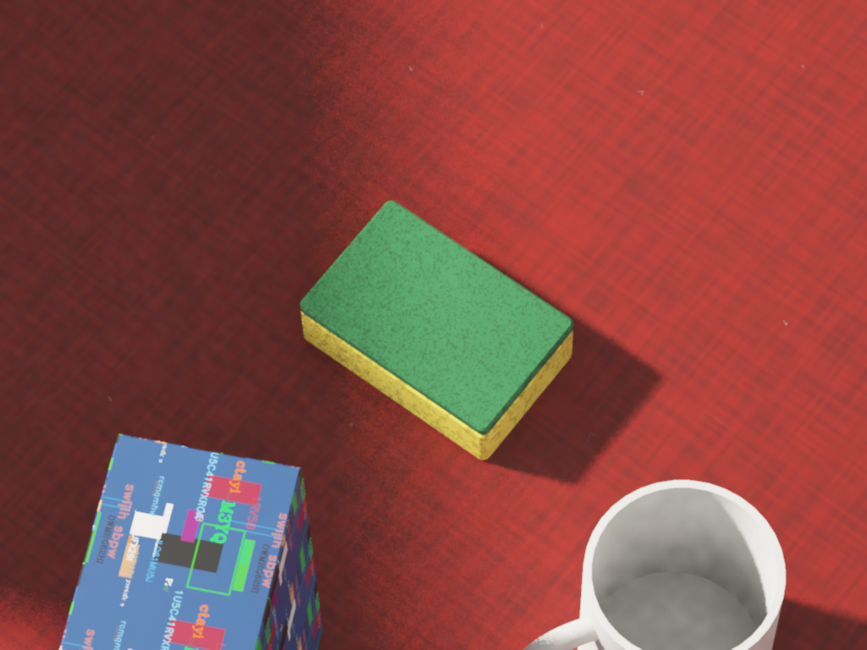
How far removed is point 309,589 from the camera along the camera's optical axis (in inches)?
50.95

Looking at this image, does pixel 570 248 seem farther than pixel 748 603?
Yes

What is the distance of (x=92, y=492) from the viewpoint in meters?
1.389

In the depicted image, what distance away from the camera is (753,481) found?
4.548ft

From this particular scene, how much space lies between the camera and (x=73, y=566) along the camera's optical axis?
1.374 meters

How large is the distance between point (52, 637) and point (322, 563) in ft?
0.375

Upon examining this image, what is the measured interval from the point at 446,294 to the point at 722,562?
0.536ft

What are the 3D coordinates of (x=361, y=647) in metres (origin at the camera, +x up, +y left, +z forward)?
(-0.132, 0.029, 1.357)

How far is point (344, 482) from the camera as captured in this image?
1.389 m

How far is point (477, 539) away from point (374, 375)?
0.270ft

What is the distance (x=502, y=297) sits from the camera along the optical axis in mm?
1389

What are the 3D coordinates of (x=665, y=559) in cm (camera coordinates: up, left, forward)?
(-9.5, -9.4, 135.2)

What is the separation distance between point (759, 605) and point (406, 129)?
277mm

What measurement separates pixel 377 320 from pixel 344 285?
0.070 ft

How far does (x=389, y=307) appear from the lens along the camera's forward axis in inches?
54.64

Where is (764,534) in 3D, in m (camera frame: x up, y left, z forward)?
(-0.080, -0.127, 1.278)

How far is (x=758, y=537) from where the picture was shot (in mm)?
1289

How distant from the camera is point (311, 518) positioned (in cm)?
138.2

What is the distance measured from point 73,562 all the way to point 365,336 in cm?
15.3
